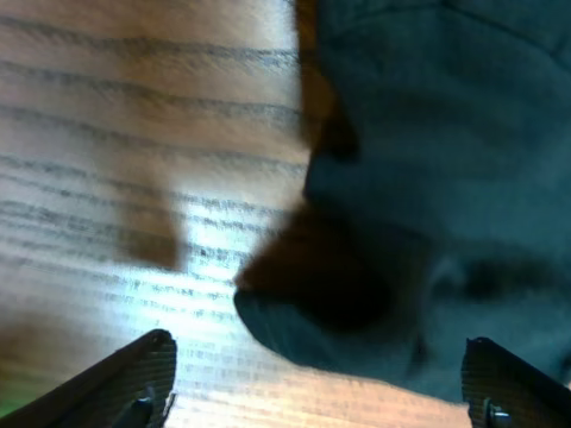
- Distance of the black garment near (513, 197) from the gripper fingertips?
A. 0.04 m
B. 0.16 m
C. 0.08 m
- C
